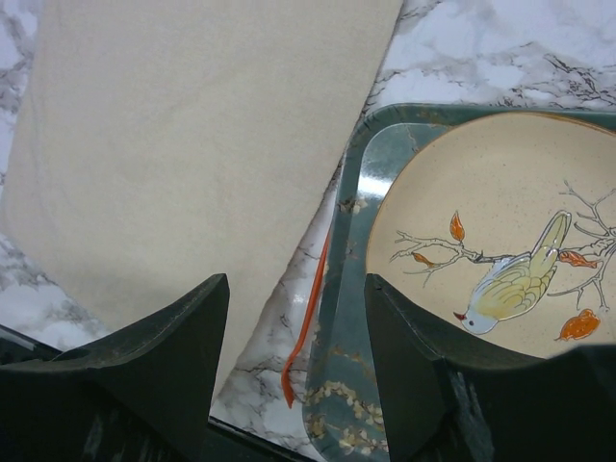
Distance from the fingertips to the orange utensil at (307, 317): 204 mm.
